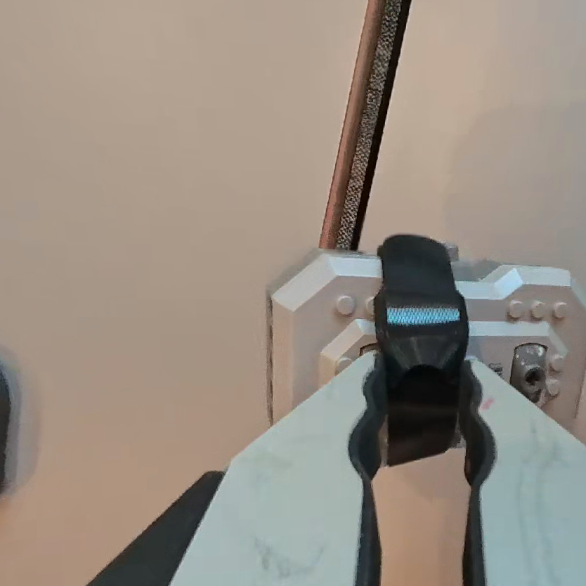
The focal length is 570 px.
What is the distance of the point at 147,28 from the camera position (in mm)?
345

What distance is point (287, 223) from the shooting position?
12.69 inches

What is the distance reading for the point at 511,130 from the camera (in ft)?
0.934

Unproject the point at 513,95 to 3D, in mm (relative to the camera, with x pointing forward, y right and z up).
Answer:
(285, 110, 94)

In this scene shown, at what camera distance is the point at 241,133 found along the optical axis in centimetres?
33.0

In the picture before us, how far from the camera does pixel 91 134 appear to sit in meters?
0.356

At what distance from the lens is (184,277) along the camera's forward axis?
0.341 metres

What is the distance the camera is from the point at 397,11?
317 millimetres

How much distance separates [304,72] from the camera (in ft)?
1.048

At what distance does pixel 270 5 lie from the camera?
12.79 inches
